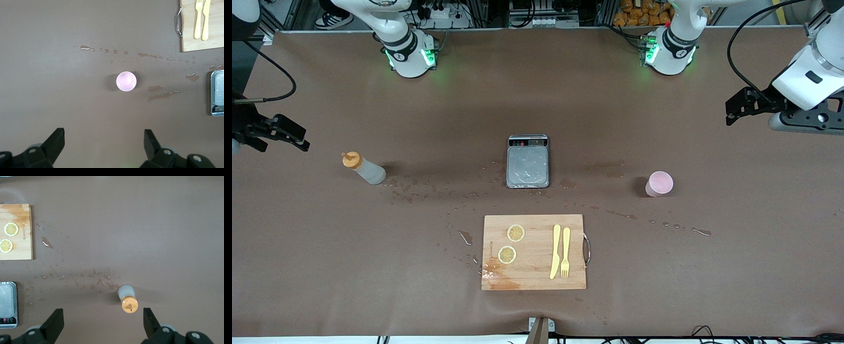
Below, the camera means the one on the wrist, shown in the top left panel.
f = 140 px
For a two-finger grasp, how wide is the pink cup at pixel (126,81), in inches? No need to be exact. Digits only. 3
